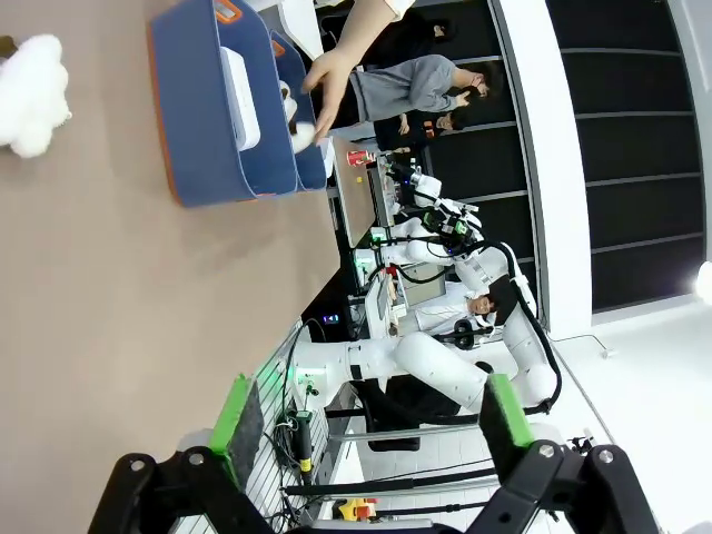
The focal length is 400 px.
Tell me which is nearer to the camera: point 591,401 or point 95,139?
point 95,139

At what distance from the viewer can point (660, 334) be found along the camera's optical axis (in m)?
3.41

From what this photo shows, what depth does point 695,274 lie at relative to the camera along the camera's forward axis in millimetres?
3599

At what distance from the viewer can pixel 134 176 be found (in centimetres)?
35.6

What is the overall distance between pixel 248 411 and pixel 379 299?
2.40 metres

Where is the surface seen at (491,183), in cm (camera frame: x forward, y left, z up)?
(410.7, -145.9, 96.9)

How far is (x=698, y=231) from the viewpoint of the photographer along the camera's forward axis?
3.47m

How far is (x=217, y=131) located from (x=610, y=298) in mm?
4673

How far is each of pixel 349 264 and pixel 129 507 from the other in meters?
1.98

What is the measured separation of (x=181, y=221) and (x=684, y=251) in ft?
16.79

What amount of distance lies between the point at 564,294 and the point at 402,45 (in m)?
3.04

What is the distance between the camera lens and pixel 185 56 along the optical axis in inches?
14.69

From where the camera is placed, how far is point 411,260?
2144 millimetres

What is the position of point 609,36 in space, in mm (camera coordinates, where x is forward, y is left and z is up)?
(3194, -2736, 2557)

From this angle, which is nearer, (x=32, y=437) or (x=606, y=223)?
(x=32, y=437)

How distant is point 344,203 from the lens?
6.510 feet

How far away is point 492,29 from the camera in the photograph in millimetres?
3679

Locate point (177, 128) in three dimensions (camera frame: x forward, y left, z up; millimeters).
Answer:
(396, 197, 160)

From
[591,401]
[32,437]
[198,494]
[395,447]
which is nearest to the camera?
[198,494]

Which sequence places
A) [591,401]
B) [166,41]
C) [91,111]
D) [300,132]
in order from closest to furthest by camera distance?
1. [91,111]
2. [166,41]
3. [300,132]
4. [591,401]

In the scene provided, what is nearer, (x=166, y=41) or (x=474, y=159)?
(x=166, y=41)

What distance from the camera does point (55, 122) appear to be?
0.22m

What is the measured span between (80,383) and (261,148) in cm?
42.9
